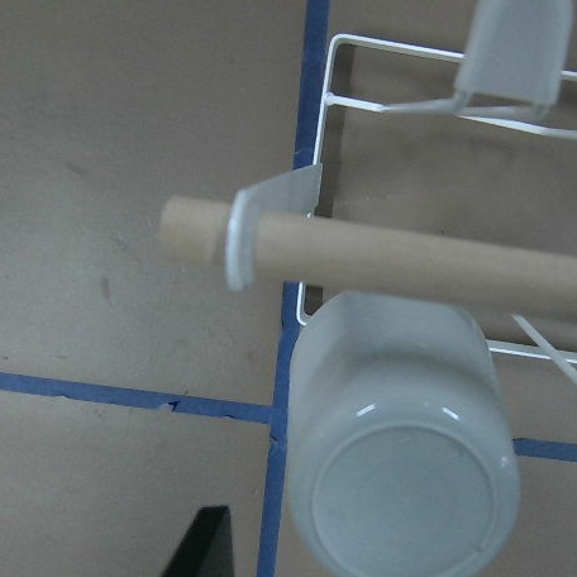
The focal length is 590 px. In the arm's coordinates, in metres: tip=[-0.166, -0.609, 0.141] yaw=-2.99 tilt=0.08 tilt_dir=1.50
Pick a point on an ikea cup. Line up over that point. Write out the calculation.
Ikea cup: at (397, 486)
Going straight down, the gripper lands at: (406, 517)
Offset right in the image ≈ -0.002 m
Offset up in the image ≈ 0.019 m
Image right, in the arm's axes = (cos(yaw), sin(yaw)) = (cos(-2.99), sin(-2.99)) = (-0.989, -0.151)
Image up, in the arm's axes = (-sin(yaw), cos(yaw)) = (0.151, -0.989)
Move = offset right × image right + offset up × image up = -0.002 × (-0.989, -0.151) + 0.019 × (0.151, -0.989) = (0.005, -0.018) m
New position = tip + move = (-0.166, -0.609) + (0.005, -0.018) = (-0.161, -0.627) m
Length of the move = √(0.005² + (-0.018)²) = 0.019 m
Lined up before the move (within 0.02 m)? 0.019 < 0.02, so yes
